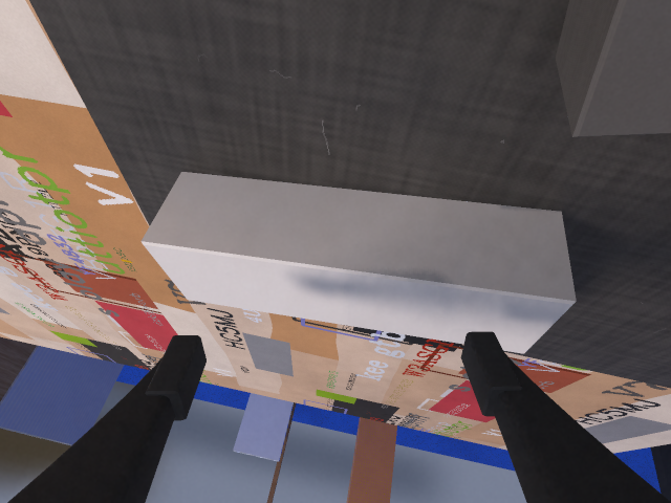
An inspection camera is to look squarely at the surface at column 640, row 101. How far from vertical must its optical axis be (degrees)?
0°.
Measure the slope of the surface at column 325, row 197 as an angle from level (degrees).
90°.
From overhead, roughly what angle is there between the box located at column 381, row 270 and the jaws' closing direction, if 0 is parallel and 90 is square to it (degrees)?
3°.
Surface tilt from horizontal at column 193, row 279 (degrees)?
0°.
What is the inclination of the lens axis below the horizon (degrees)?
33°.
